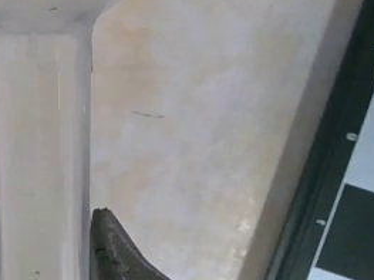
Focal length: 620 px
distance from camera to the spot at (246, 14)?
Answer: 27.2 centimetres
i need the depth for the spot at (241, 158)
Answer: 27.6 centimetres
If you stretched a string from the spot at (366, 184) straight to the spot at (246, 14), how long would it be?
Answer: 8.4 centimetres
